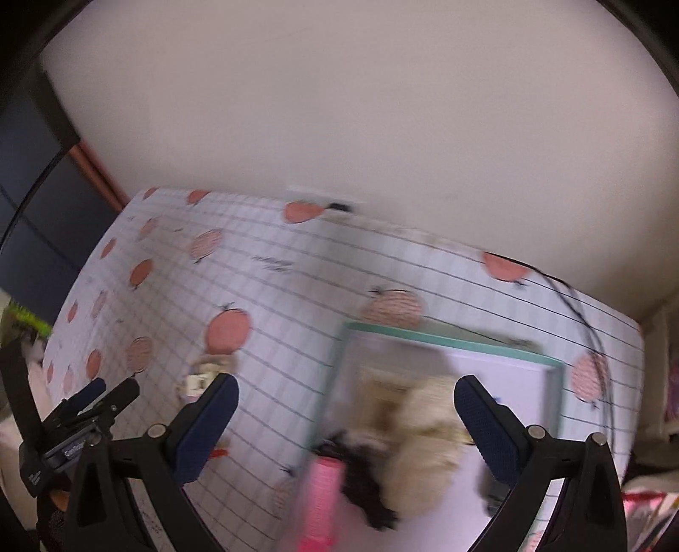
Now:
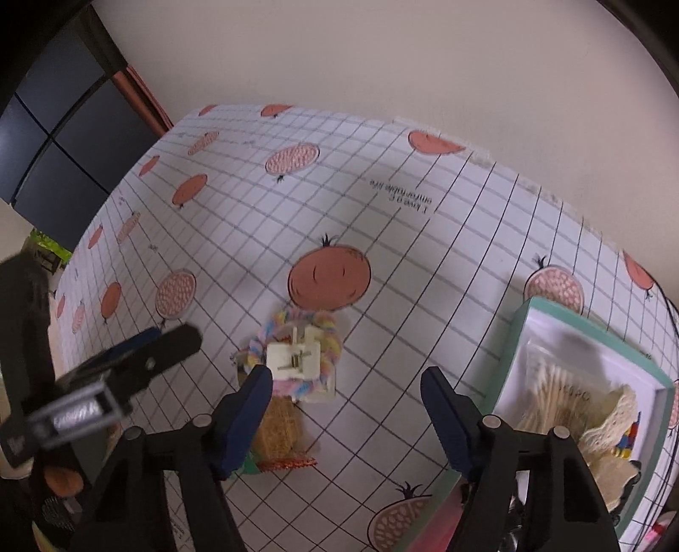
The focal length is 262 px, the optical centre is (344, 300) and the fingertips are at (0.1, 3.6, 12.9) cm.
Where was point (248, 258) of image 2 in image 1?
[181, 324]
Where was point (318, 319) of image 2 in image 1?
[219, 360]
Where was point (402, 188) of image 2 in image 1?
[274, 257]
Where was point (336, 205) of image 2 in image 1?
[231, 279]
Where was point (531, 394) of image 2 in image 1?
[358, 394]
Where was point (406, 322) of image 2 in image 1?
[274, 355]
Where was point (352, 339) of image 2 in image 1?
[242, 370]
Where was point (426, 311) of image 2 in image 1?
[287, 346]
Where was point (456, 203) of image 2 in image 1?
[310, 261]
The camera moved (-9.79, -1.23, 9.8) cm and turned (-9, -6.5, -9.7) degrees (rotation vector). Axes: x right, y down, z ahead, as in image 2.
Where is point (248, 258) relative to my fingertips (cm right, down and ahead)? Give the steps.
Same point in image 1: (181, 324)
Lens distortion: too large to triangulate
Estimated depth ~ 24.5 cm
Right of the camera ~ -9.6 cm
Down from the camera ~ -4.2 cm
From the fingertips = (right, down, depth) - fingertips = (-9.6, -4.2, 24.5) - (0.1, 3.6, 12.9) = (-9.7, -7.8, 11.6) cm
Would closing now pinch that exact spot? no
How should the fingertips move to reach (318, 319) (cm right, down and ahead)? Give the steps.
Same point in image 1: (219, 360)
Lens distortion: too large to triangulate
Estimated depth ~ 19.1 cm
Right of the camera = (x - centre x) * depth / focal length = (318 - 344) * 19.1 / 262 = -1.9 cm
Down from the camera = (y - centre y) * depth / focal length = (319 - 300) * 19.1 / 262 = 1.4 cm
From the fingertips = (right, down, depth) - fingertips = (-1.9, 1.4, 19.1) - (0.1, 3.6, 12.9) = (-2.0, -2.2, 6.2) cm
Would closing now pinch that exact spot? no
